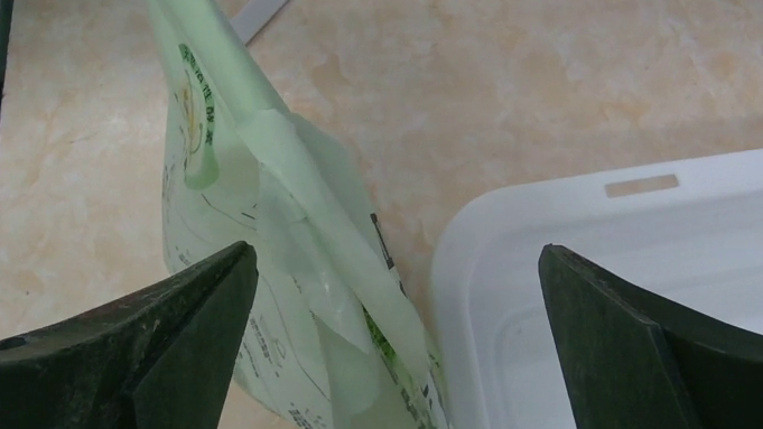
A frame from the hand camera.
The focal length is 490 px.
> Starting at the middle of the photo, does the path to the bag located at 260,164 head away from or towards the left border?
towards
> Say the white litter box located at 747,231 is blown leftward. Does it drift toward the edge or the middle of the image?
the middle
